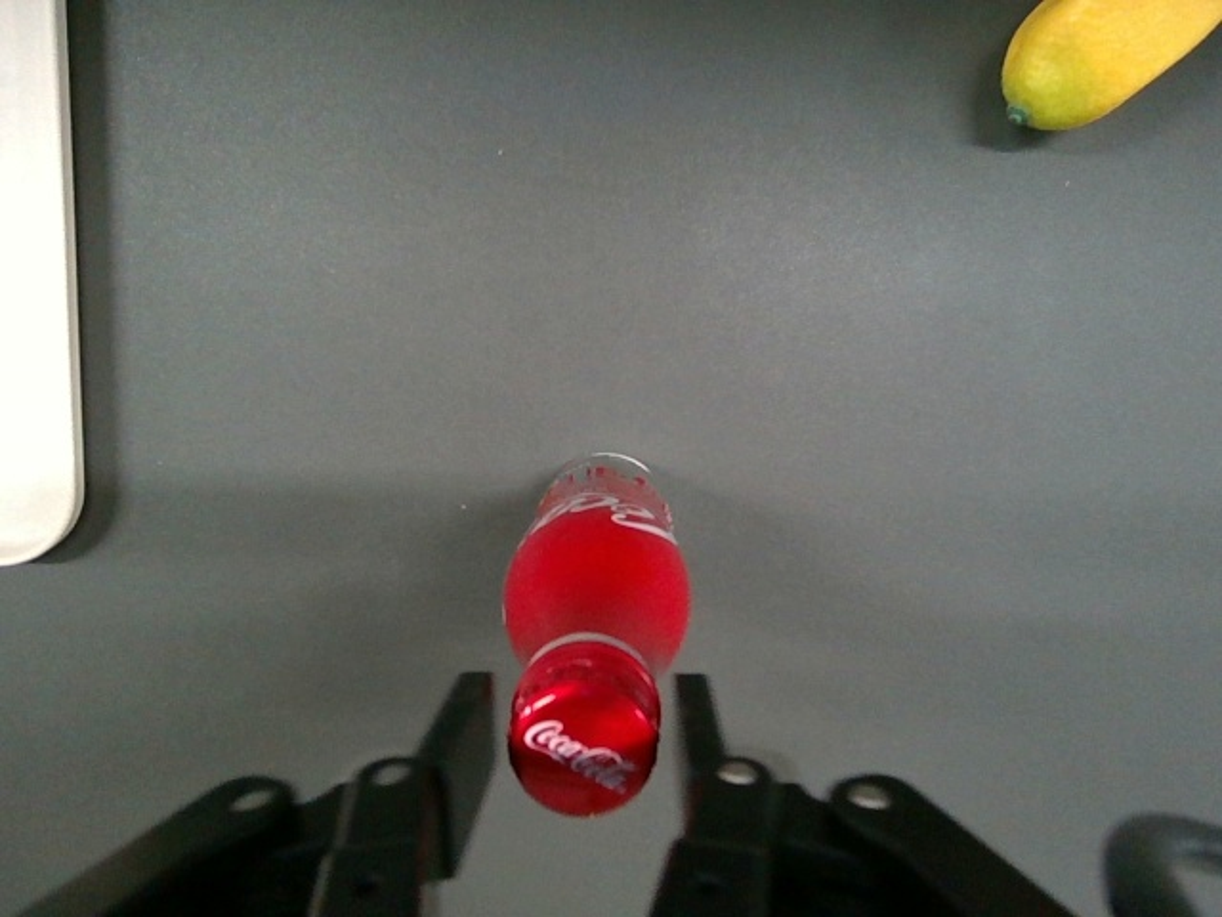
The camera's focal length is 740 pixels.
Does the cap seen at (587, 707) exceed the width that fits between gripper fingers opened to 40 millimeters? Answer in JSON.

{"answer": false}

Where the bottle seen at (596, 581) currently is, that's where the cap seen at (587, 707) should go; what's the move in the camera's left/right, up/down and forward/back directions? (Unit: mm) Roughly is fine. Count left and up and forward as positive. Answer in JSON.

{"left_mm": 0, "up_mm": 14, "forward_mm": 49}

